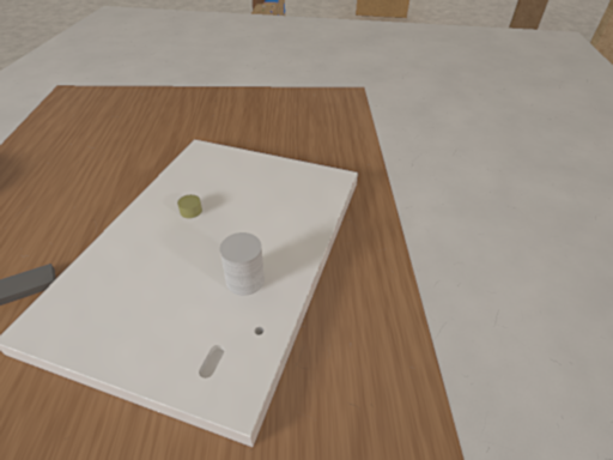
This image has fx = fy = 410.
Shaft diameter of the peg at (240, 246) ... 24 mm
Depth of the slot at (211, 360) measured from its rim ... 5 mm
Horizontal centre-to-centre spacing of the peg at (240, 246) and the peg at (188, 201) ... 79 mm
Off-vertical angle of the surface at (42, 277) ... 89°
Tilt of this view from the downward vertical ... 46°
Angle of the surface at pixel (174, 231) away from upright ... 90°
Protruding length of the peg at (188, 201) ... 9 mm
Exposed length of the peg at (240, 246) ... 30 mm
